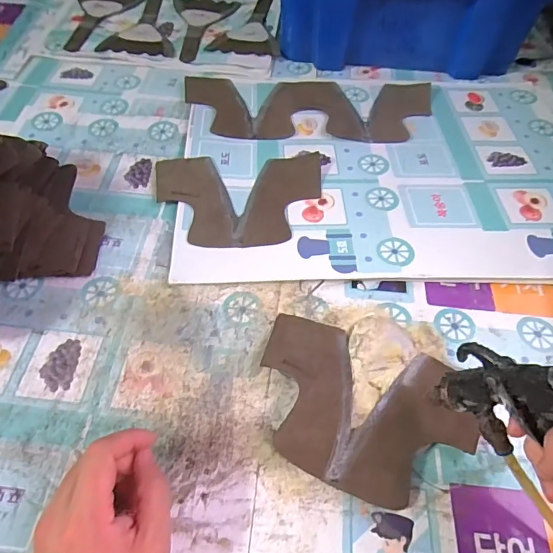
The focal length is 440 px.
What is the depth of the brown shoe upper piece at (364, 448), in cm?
38.0
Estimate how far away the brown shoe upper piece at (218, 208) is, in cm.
52.1
